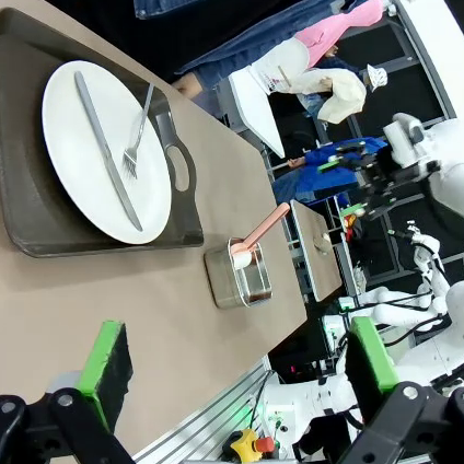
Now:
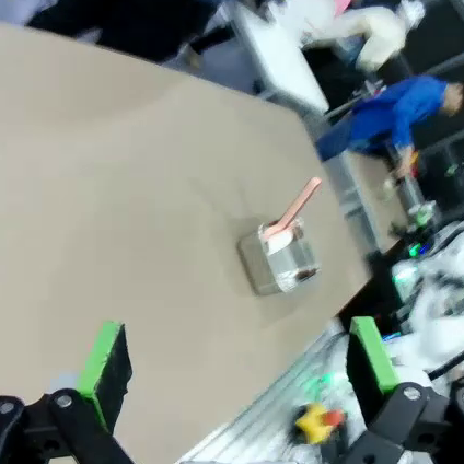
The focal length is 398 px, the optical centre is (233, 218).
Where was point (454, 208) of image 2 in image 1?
[382, 275]
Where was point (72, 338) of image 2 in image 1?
[56, 308]
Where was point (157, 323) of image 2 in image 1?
[132, 312]
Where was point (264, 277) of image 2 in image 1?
[227, 290]
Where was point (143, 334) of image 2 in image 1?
[120, 319]
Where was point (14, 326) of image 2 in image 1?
[3, 281]
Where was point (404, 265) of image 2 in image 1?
[334, 316]
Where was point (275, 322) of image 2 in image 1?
[230, 337]
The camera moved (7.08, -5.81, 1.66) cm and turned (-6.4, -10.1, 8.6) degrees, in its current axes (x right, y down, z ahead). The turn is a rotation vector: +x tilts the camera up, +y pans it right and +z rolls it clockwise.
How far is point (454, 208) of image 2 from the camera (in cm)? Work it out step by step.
In image 1: (382, 275)
Lens distortion: too large to triangulate
Depth by eye ≈ 440.3 cm
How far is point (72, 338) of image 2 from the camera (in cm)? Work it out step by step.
In image 1: (56, 308)
Lens distortion: too large to triangulate
Depth by eye ≈ 38.0 cm
